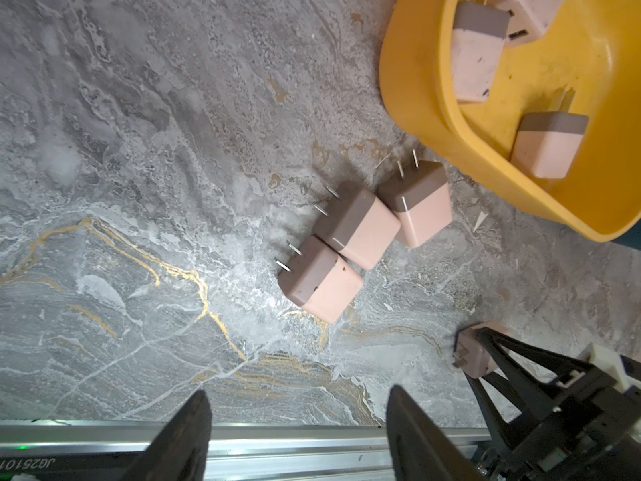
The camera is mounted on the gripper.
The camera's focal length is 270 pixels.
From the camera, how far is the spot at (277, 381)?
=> The depth is 21 centimetres.
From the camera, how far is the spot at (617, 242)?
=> The depth is 36 centimetres.
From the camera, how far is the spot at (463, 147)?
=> The depth is 15 centimetres.
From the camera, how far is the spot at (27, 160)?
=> The depth is 12 centimetres.
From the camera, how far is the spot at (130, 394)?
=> The depth is 17 centimetres.
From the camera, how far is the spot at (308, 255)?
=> The depth is 17 centimetres.
